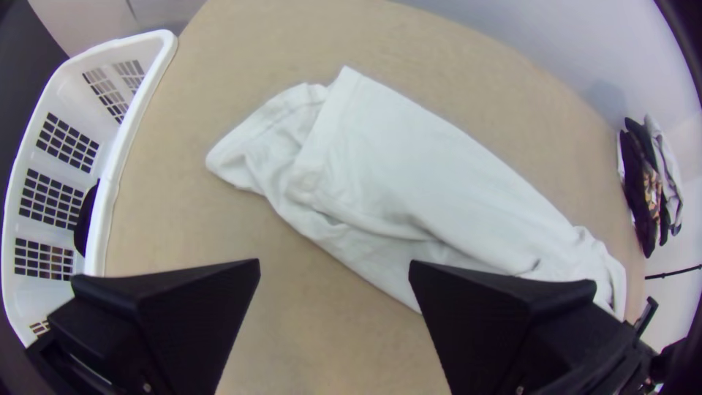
Operator: What's the z-distance of the point at (297, 281) from the camera?
Robot: 195 millimeters.
Operator: The point at (484, 251) is how far from the camera?
Robot: 182 millimeters.
Operator: What's farther from the viewpoint: the point at (464, 322) or the point at (237, 343)?
Robot: The point at (237, 343).
Operator: i need the depth for the point at (375, 164)
Robot: 198 millimeters.
Operator: The point at (529, 336) nearer to the lens than the point at (321, 277)? Reply YES or NO.
Robot: YES.
Operator: Estimate the distance that separates the point at (321, 277) and the point at (484, 251).
Robot: 139 millimeters.
Operator: Kindly provide the distance between the point at (529, 336) and the point at (297, 281).
Robot: 176 millimeters.
